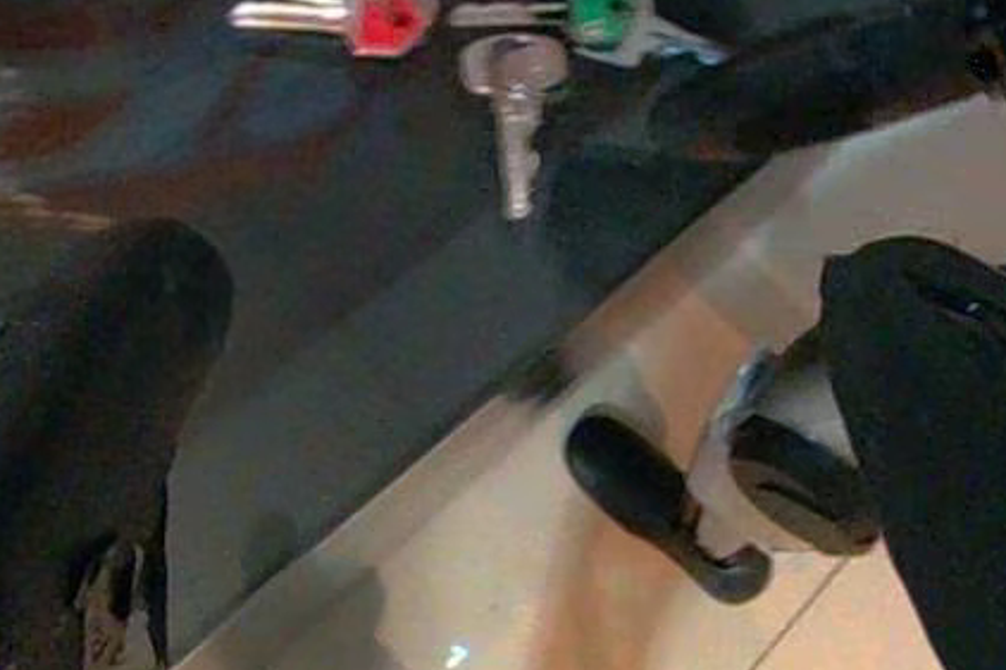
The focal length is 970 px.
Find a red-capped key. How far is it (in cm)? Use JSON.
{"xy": [380, 17], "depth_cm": 25.6}
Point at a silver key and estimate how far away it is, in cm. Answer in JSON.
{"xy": [513, 70], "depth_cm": 25.5}
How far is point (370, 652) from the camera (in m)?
0.708
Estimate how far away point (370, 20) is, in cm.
25.6
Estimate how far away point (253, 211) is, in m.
0.240
